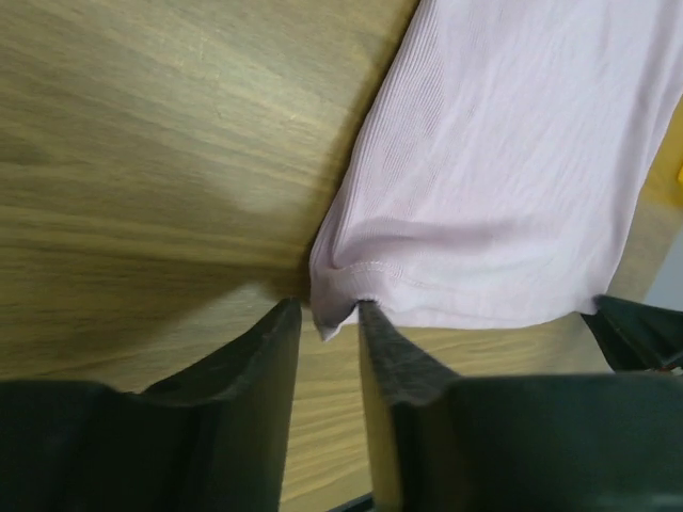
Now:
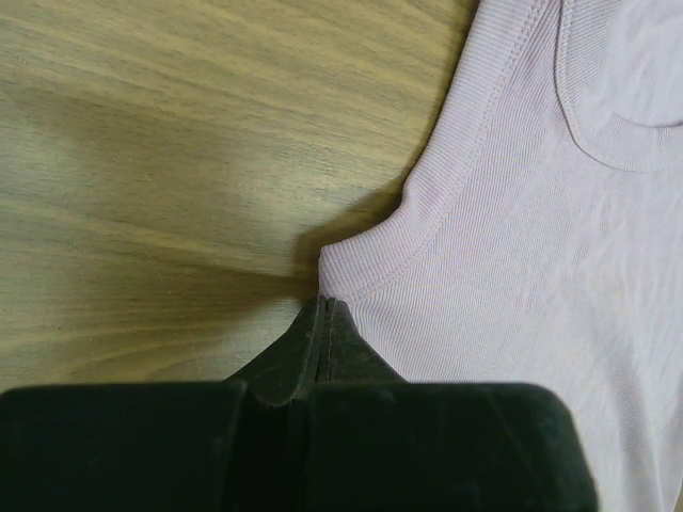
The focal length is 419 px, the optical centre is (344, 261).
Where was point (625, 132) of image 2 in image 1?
out of view
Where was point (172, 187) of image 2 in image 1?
out of view
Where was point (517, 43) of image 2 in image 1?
out of view
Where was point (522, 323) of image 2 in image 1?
out of view
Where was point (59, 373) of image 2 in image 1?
out of view
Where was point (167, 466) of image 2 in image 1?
on the gripper
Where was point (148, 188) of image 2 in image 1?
out of view
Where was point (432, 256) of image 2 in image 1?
out of view
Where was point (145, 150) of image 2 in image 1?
out of view
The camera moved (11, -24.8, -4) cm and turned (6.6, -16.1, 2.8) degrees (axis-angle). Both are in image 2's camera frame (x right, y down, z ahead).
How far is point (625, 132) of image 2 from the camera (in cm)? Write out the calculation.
Match in image 1: out of view, so can't triangulate
Depth ~ 21.2 cm
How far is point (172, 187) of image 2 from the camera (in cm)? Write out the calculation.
Match in image 1: out of view, so can't triangulate
Depth ~ 13.2 cm
